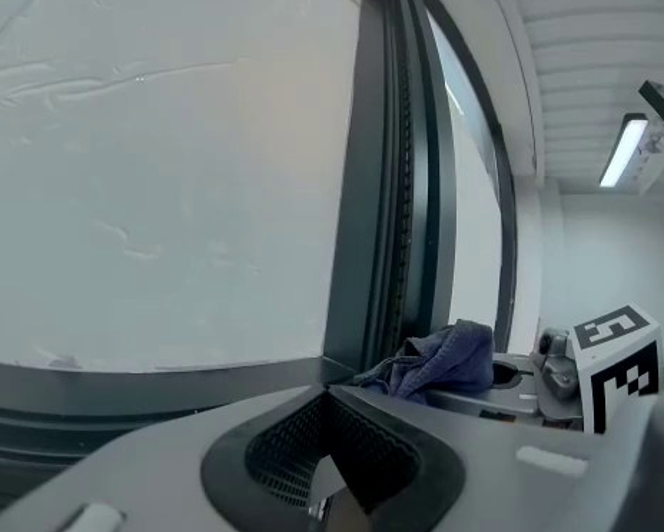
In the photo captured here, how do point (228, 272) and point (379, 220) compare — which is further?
point (379, 220)

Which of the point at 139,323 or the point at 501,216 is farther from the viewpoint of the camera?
the point at 501,216

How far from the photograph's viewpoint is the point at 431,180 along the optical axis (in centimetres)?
21.2

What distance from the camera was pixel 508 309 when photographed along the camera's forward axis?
1369mm

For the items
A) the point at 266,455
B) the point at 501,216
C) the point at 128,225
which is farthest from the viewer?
the point at 501,216

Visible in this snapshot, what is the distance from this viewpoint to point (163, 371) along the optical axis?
0.123m

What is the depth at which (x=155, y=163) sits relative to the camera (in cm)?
12.2

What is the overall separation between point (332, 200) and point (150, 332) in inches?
8.35

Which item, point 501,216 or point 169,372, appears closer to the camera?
point 169,372

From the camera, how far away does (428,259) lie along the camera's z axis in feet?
0.669

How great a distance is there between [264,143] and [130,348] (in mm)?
200

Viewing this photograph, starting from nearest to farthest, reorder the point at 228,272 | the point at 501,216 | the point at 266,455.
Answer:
the point at 266,455
the point at 228,272
the point at 501,216

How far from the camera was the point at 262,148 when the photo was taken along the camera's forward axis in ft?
0.595

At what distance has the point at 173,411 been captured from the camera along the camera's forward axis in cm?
9.0

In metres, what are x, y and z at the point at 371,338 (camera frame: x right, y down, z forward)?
(0.037, 0.066, 0.190)

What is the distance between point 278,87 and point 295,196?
0.398 ft

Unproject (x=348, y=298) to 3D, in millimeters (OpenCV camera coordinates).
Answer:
(17, 32, 217)

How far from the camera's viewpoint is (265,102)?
0.181m

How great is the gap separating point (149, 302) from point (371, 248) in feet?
0.626

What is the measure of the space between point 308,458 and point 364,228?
0.638 feet

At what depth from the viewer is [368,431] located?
2.61 inches

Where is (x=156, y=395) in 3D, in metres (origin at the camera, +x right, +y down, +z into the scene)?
(-0.107, 0.077, 0.095)
